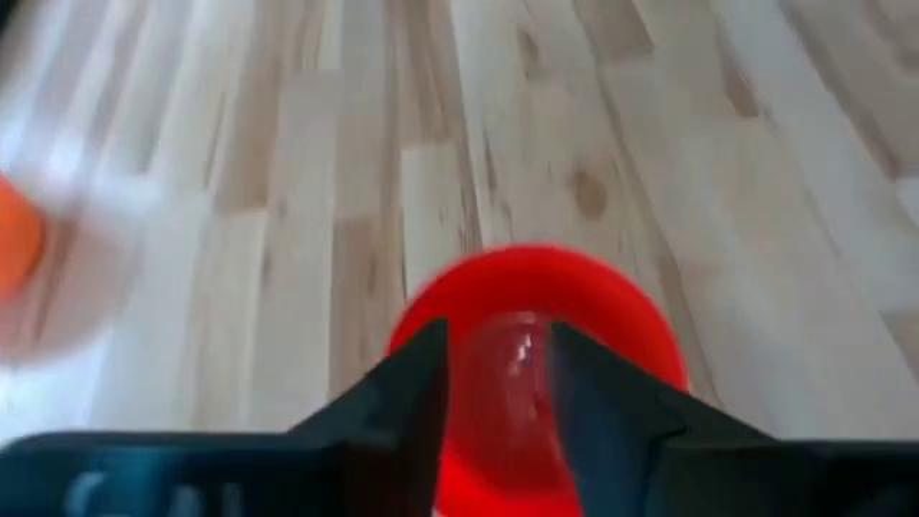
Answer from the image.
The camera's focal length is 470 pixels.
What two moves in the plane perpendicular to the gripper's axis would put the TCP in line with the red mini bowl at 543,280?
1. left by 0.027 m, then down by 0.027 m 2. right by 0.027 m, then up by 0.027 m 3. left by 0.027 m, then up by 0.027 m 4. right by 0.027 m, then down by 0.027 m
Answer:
4
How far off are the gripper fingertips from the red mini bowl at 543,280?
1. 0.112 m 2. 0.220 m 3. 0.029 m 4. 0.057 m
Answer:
1
